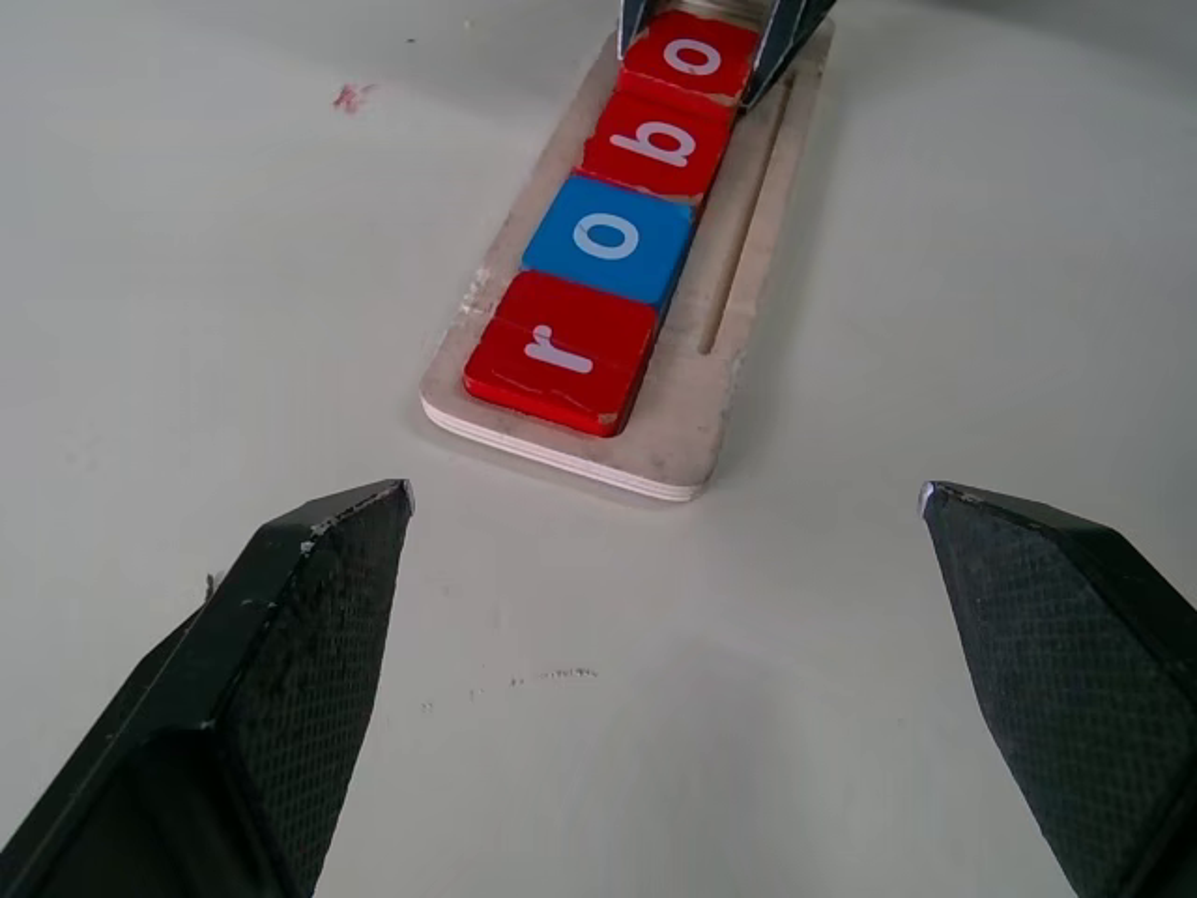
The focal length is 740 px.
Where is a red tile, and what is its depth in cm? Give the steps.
Location: (558, 356)
Edge pixels: (486, 327), (639, 376)
Size in pixels = sqrt((639 - 486)^2 + (376 - 327)^2) = 161 px
Actual size ≈ 3.1 cm
Depth = focal length * actual size / size in pixels = 740 * 3.1 / 161 = 14.2 cm
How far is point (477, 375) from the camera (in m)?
0.14
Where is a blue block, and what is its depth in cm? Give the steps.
Location: (608, 238)
Edge pixels: (546, 215), (681, 264)
Size in pixels = sqrt((681 - 546)^2 + (264 - 215)^2) = 144 px
Actual size ≈ 3.0 cm
Depth = focal length * actual size / size in pixels = 740 * 3.0 / 144 = 15.4 cm
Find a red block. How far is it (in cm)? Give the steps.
Location: (687, 64)
Edge pixels: (634, 44), (747, 79)
Size in pixels = sqrt((747 - 634)^2 + (79 - 44)^2) = 118 px
Actual size ≈ 3.0 cm
Depth = focal length * actual size / size in pixels = 740 * 3.0 / 118 = 18.8 cm
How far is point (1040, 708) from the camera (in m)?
0.07
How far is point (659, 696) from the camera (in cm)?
12.0
